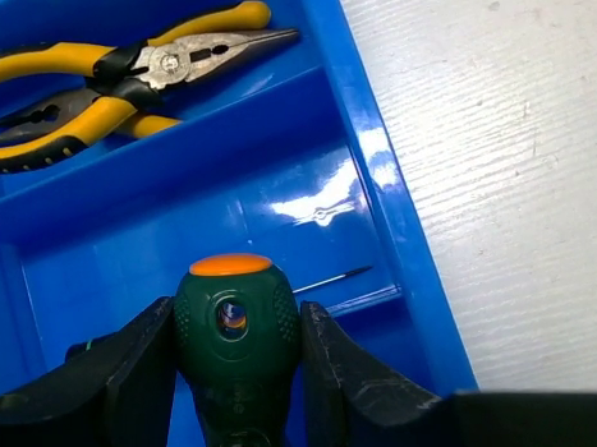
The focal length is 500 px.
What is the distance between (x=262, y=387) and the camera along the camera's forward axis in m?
0.119

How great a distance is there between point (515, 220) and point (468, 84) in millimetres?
63

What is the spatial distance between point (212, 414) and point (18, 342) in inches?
6.14

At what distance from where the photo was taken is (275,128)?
0.667ft

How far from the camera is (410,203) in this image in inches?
5.61

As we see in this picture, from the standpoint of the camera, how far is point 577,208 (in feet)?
0.707

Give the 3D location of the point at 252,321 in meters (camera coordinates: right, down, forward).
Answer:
(-0.011, 0.024, 0.120)

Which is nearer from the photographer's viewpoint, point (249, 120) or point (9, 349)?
point (249, 120)

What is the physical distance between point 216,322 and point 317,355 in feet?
0.100

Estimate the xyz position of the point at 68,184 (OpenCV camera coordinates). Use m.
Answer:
(-0.093, -0.016, 0.197)

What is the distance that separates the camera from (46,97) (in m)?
0.249

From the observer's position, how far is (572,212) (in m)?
0.215

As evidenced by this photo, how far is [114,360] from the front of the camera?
9.1 centimetres

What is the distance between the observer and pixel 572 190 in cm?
21.7

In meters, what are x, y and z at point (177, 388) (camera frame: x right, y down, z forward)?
(-0.057, 0.078, 0.229)

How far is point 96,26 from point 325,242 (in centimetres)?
14.7

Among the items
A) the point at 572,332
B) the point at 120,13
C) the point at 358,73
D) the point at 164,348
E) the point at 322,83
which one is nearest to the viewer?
the point at 164,348

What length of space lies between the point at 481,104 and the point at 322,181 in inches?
2.99

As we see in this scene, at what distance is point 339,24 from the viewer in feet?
0.502

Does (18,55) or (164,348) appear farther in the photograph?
(18,55)

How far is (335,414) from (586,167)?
18.8cm

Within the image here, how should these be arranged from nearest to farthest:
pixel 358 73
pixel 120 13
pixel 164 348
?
pixel 164 348, pixel 358 73, pixel 120 13

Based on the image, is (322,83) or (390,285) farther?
(390,285)
